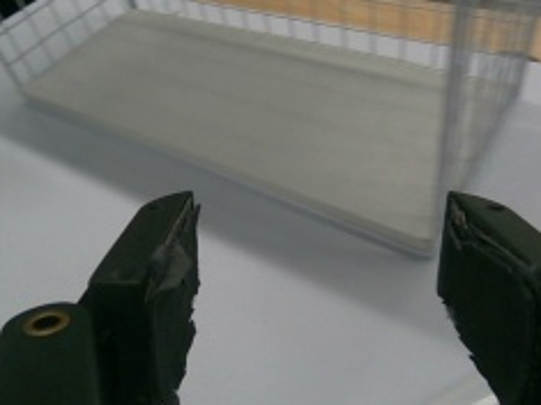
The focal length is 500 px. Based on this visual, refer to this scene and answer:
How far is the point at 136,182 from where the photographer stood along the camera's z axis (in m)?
0.372

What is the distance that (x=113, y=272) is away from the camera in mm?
72

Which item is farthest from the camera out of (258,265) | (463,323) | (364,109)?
(364,109)

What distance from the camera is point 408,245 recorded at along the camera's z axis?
285mm

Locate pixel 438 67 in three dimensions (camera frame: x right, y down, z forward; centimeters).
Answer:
(12.7, -10.2, 37.5)

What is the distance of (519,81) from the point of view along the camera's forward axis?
0.349 meters

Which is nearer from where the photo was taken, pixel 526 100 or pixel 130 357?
pixel 130 357

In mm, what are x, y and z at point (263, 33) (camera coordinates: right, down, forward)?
(-6, -152, 450)

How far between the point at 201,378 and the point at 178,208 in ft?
0.639

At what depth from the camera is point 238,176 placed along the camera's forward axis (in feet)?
1.117

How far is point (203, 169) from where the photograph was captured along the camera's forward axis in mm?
368

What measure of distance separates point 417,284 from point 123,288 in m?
0.232

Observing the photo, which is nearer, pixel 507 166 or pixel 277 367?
pixel 277 367

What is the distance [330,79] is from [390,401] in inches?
9.51

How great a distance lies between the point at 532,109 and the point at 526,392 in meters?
0.326

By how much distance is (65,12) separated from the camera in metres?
0.566

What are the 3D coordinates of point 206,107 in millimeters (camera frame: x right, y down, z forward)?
(-50, -74, 391)

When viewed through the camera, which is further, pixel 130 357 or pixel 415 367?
pixel 415 367

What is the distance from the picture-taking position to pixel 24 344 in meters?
0.063

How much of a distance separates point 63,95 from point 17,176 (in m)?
0.085

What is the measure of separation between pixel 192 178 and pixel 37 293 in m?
0.127

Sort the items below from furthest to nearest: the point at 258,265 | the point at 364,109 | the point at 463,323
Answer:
the point at 364,109
the point at 258,265
the point at 463,323

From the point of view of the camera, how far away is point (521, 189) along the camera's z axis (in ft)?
1.000
